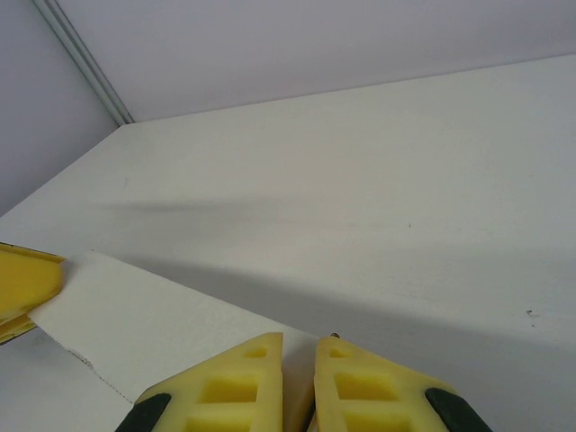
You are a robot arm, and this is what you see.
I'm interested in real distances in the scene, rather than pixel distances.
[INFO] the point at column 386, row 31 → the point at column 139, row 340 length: 44.8 centimetres
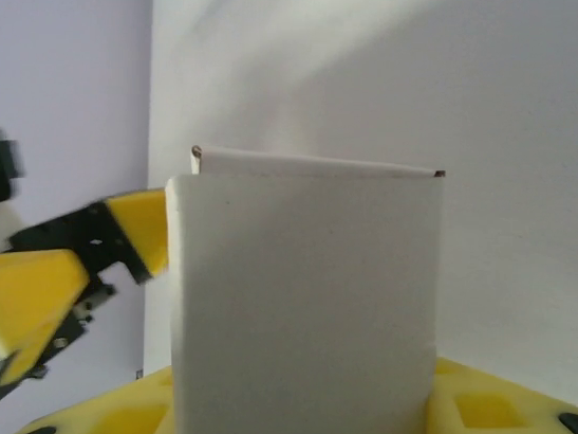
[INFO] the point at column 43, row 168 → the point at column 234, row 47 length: 41.1 centimetres
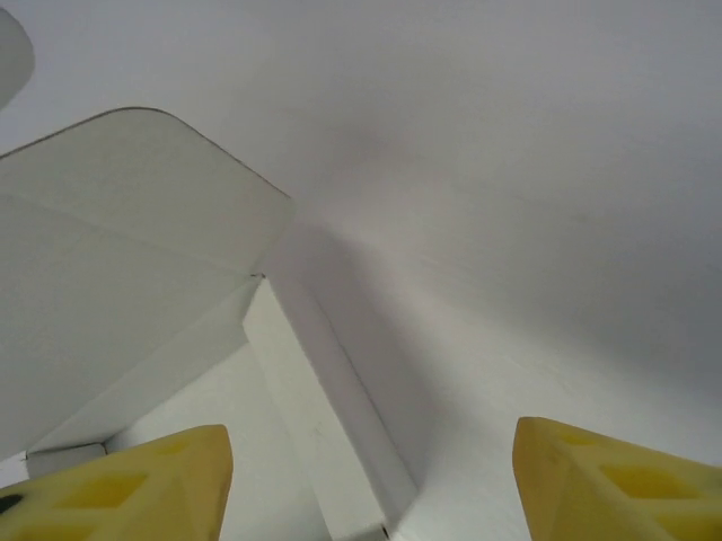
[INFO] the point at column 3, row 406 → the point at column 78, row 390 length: 2.3 centimetres
